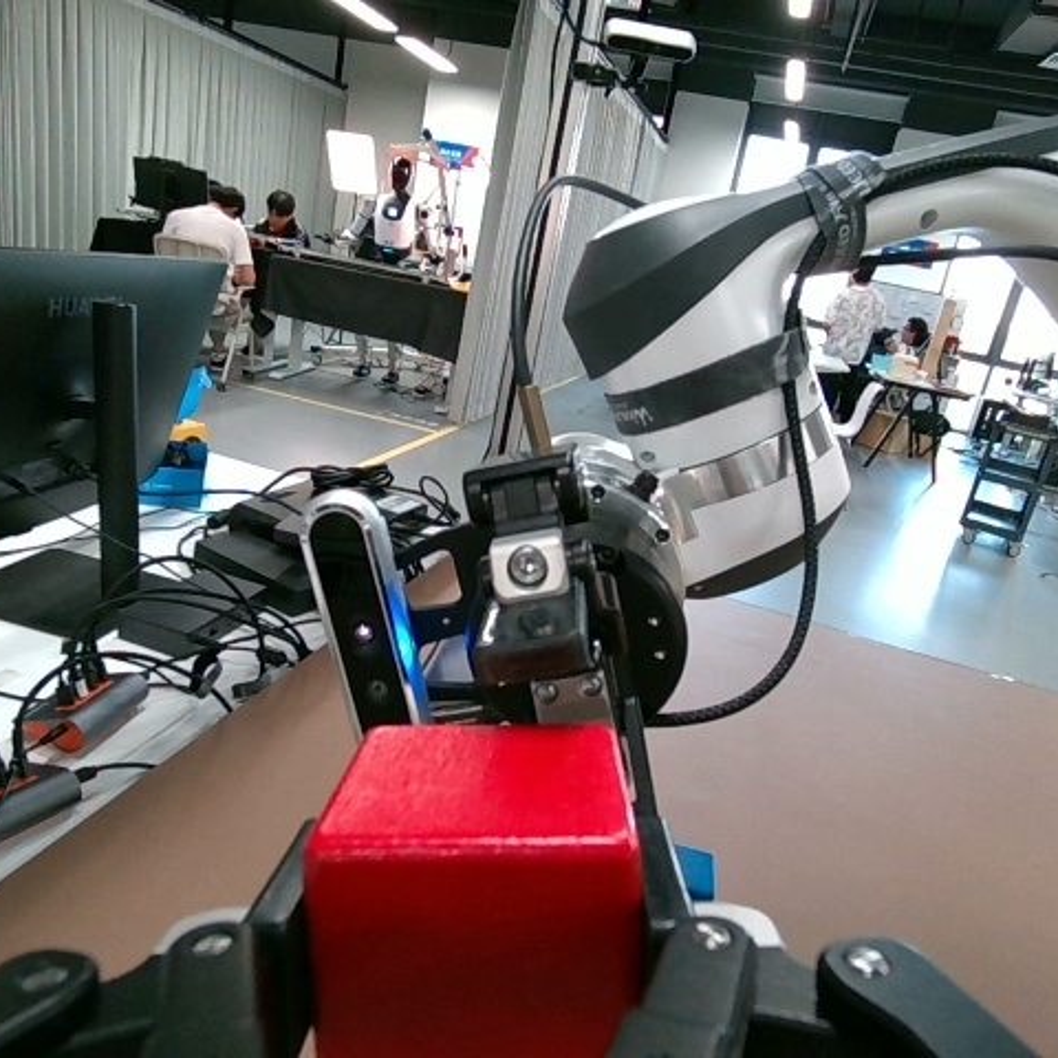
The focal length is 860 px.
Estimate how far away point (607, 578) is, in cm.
30.8
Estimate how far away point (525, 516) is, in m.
0.263
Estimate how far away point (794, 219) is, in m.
0.377
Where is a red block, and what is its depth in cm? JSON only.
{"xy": [472, 860], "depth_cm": 12.3}
